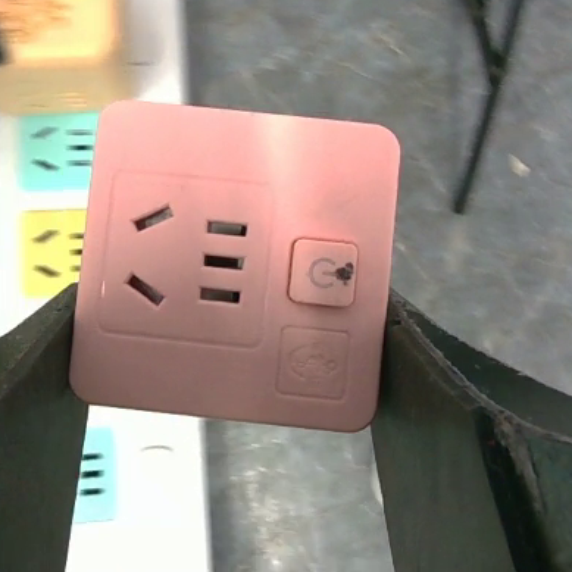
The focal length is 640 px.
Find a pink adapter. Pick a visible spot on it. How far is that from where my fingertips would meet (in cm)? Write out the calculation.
Where the fingertips would meet: at (229, 295), depth ≈ 15.0 cm
Pink adapter: at (241, 222), depth ≈ 12.0 cm
Ahead = object depth − fingertip depth = 12.0 − 15.0 = -3.0 cm
Right of the fingertips ≈ 0.3 cm
Down from the fingertips ≈ -1.7 cm
Total distance = √(ahead² + right² + down²) = √((-3.0)² + 0.3² + (-1.7)²) = 3.5 cm
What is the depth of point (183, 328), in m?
0.120
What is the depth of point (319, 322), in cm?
11.9
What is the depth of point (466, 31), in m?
0.310
